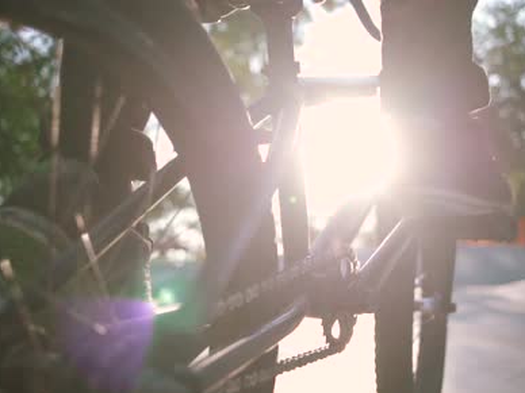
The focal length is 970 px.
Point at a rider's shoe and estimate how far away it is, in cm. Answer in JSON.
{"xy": [451, 176], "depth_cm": 110.5}
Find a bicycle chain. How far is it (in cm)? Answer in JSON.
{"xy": [290, 361], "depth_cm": 91.7}
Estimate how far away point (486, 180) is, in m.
1.13
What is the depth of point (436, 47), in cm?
110.4
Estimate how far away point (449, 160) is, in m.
1.10
